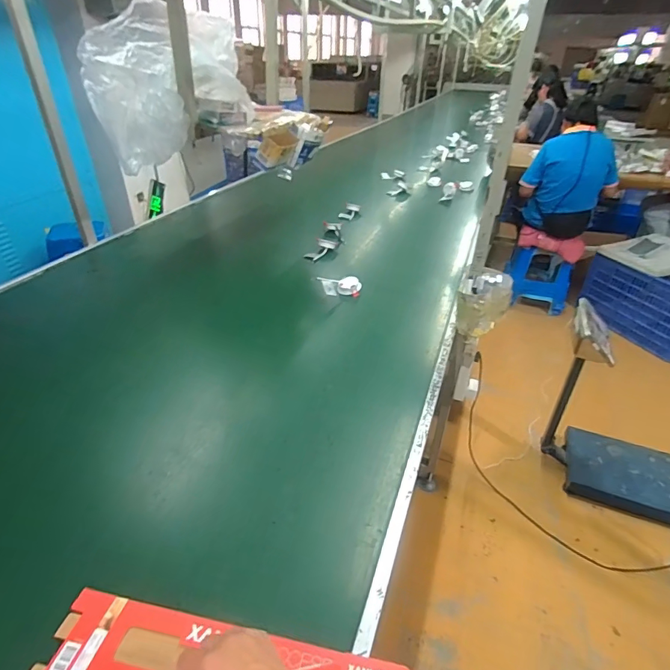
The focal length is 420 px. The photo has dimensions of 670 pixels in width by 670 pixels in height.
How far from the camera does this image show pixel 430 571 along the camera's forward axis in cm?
129.5

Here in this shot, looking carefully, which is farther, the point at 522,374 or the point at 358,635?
the point at 522,374

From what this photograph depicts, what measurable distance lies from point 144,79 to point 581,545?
1913 mm

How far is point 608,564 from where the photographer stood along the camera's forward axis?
131.8cm

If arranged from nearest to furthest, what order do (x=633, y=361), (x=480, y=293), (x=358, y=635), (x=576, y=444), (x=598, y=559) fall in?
1. (x=358, y=635)
2. (x=480, y=293)
3. (x=598, y=559)
4. (x=576, y=444)
5. (x=633, y=361)

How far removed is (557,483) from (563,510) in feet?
0.358

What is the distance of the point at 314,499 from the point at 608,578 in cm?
114.6

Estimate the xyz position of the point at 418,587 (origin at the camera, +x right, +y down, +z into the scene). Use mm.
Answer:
(253, 763, 1264)

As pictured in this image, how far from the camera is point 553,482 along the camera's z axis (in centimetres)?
154.6

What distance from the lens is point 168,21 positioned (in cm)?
114.9

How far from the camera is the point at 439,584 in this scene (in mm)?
1264

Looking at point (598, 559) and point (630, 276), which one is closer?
point (598, 559)

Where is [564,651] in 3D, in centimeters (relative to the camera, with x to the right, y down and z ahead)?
(61.2, 84.3, 111.8)

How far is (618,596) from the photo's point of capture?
124.1 cm

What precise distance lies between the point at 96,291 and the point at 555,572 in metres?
1.750

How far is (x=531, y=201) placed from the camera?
2.360 metres

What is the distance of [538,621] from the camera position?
1.179 meters

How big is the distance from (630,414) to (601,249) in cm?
97.9

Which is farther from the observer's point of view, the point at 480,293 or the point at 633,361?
the point at 633,361

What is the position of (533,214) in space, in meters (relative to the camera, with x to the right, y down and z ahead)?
(1.121, -0.682, 2.369)

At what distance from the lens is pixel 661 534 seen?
1.391 m

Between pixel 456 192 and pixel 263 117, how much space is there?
1.099 metres

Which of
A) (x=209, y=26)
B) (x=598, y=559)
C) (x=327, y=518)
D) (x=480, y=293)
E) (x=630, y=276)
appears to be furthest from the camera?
(x=630, y=276)
